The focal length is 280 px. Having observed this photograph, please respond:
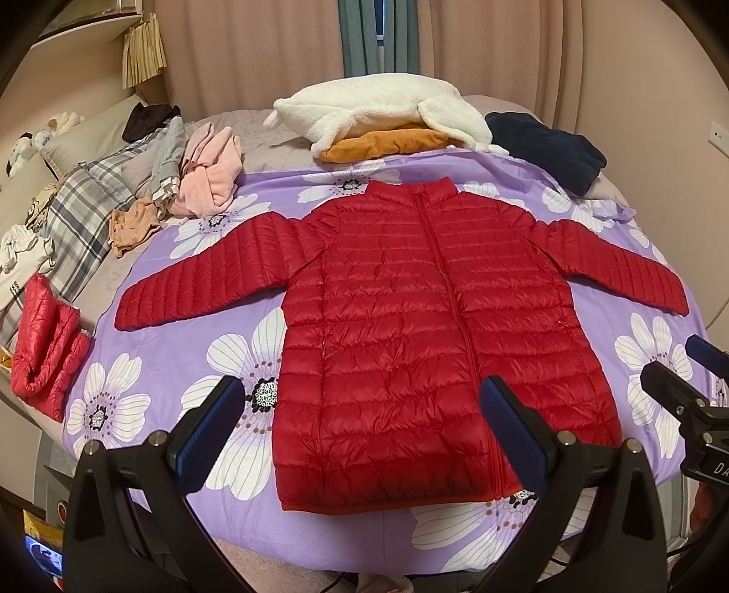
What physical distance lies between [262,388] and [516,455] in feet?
0.947

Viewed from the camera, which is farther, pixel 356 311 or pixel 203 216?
pixel 203 216

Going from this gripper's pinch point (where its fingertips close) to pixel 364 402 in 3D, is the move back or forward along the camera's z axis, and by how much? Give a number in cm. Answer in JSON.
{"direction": "forward", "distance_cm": 12.9}

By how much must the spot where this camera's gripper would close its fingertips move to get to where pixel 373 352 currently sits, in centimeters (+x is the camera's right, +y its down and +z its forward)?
(1.0, 2.0, 16.7)

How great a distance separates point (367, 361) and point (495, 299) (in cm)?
17.9

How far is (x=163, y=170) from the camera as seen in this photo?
0.537 meters

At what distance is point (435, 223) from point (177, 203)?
0.631 m

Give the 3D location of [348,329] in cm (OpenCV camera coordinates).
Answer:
(-1.8, 3.3, 32.1)

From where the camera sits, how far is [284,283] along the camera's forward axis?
0.388 m

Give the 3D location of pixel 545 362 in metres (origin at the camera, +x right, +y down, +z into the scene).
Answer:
(0.202, 0.069, 0.262)

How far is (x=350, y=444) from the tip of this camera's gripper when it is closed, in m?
0.140

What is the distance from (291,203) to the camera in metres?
0.593

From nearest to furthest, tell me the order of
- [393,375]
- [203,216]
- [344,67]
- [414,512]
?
[414,512]
[393,375]
[203,216]
[344,67]

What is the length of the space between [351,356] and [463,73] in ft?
4.796

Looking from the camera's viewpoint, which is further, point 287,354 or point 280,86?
point 280,86

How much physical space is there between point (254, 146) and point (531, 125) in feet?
2.578

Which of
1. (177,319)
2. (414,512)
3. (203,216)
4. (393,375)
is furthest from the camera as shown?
(203,216)

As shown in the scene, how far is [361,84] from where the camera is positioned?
0.550 m

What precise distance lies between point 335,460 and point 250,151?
2.668 ft

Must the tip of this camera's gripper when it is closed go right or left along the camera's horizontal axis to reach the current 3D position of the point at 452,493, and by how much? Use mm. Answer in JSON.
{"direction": "right", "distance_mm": 76}

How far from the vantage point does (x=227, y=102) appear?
1122mm

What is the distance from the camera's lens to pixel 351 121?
54.9 cm

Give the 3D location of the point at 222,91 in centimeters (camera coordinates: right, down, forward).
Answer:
(-76.5, -113.0, 106.3)

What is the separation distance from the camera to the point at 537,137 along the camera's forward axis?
1.702 feet

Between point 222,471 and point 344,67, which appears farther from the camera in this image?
point 344,67

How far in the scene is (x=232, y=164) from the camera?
612mm

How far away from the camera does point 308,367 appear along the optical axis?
0.290 m
